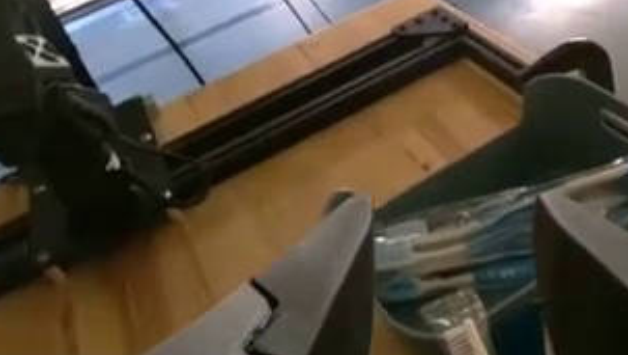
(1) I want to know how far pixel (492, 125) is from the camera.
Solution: 55.6 cm
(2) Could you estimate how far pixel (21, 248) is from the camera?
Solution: 61.3 cm
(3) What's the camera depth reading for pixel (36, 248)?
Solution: 59.6 cm
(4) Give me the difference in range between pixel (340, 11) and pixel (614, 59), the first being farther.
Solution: 78.0 cm
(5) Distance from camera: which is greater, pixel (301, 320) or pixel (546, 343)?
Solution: Pixel (546, 343)
